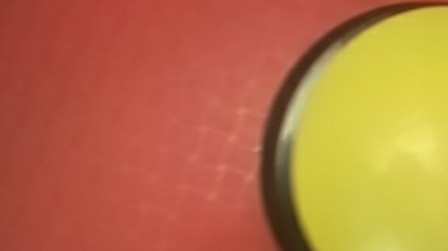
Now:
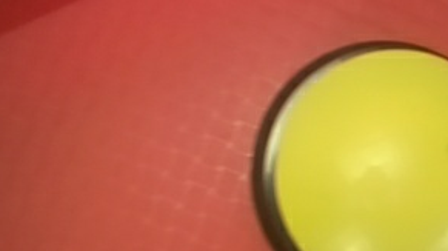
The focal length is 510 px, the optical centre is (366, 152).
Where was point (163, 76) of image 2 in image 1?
[148, 56]
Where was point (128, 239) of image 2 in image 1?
out of view
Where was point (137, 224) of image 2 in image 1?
[123, 238]
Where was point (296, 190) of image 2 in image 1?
[319, 191]
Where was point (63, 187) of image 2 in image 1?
[31, 196]
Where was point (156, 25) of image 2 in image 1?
out of view
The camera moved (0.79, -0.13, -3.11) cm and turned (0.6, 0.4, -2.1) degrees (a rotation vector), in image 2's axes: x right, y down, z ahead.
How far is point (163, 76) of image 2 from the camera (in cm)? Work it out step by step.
Same point in image 1: (148, 56)
Lens distortion: small
With the camera's turn undone = (148, 56) rotated by (-0.6, -0.4, 2.1) degrees = (148, 53)
Shift in y = 53 − 76 = -23 px
Pixels from centre = 53 − 152 = -99 px
Depth = (focal length × move down − pixels from centre × move ahead) / shift = (510 × (-0.13) − (-99) × (-3.11)) / (-23) = (-66.3 − 307.89) / (-23) = -374.19 / (-23) = 16.3 cm
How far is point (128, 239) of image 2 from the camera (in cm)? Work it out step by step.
Same point in image 1: out of view, so can't triangulate
Depth ≈ 16.1 cm
